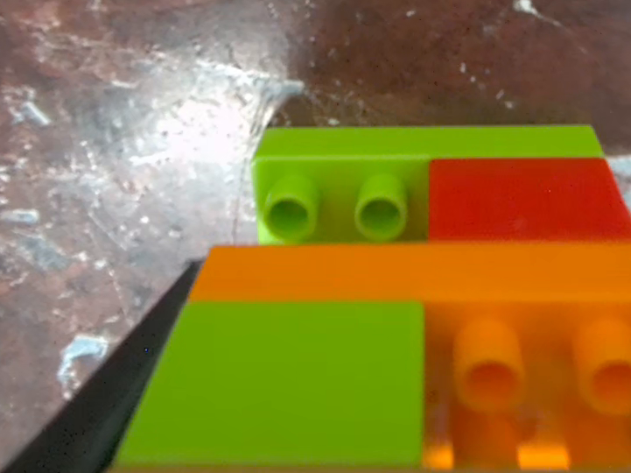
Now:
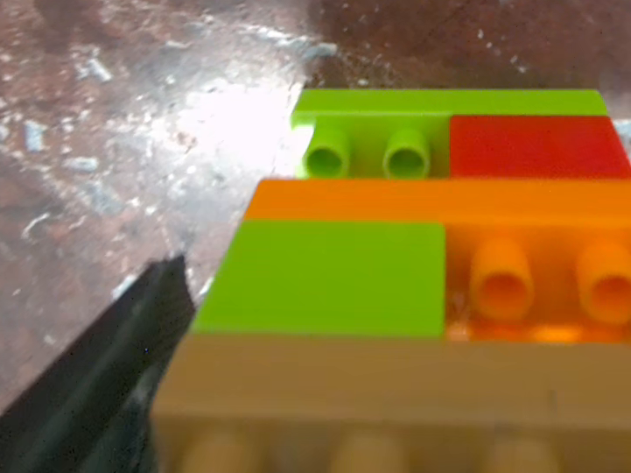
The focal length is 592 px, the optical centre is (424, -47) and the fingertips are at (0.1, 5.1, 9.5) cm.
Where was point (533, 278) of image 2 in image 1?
[525, 365]
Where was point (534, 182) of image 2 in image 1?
[526, 248]
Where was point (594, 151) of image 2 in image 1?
[591, 203]
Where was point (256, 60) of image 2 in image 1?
[213, 100]
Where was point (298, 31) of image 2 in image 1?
[260, 67]
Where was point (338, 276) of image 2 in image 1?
[299, 386]
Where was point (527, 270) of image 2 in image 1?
[518, 356]
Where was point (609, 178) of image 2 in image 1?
[609, 238]
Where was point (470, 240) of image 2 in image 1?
[452, 320]
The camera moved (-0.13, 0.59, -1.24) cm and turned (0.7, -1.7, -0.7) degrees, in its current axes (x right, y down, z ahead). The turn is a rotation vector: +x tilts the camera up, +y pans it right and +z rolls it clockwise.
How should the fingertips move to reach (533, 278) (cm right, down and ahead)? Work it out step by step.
In image 1: (525, 365)
Lens distortion: small
Without the rotation = (525, 365) rotated by (-0.7, 1.7, 0.7) degrees = (539, 379)
Disparity in y = 379 - 278 = 101 px
Pixels from centre = 379 - (-47) = 426 px
Depth = (focal length · move down - pixels from centre · move ahead) / disparity = (592 · 0.59 - 426 · (-1.24)) / 101 = (349.28 - (-528.24)) / 101 = 877.52 / 101 = 8.7 cm
Right of the camera ≈ 1.6 cm
Down from the camera ≈ 4.5 cm
Offset = (right, down, depth) - fingertips = (1.6, 4.5, 8.7) - (0.1, 5.1, 9.5) = (1.5, -0.6, -0.8) cm
Between the fingers? yes
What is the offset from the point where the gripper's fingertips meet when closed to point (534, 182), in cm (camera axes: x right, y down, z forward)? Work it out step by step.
In image 1: (526, 248)
Lens distortion: small
Without the rotation = (526, 248) rotated by (-0.7, 1.7, 0.7) degrees = (541, 260)
Disparity in y = 260 - 182 = 78 px
Pixels from centre = 260 - (-47) = 307 px
Depth = (focal length · move down - pixels from centre · move ahead) / disparity = (592 · 0.59 - 307 · (-1.24)) / 78 = (349.28 - (-380.68)) / 78 = 729.96 / 78 = 9.4 cm
Right of the camera ≈ 1.7 cm
Down from the camera ≈ 3.4 cm
Offset = (right, down, depth) - fingertips = (1.7, 3.4, 9.4) - (0.1, 5.1, 9.5) = (1.6, -1.7, -0.1) cm
Between the fingers? maybe
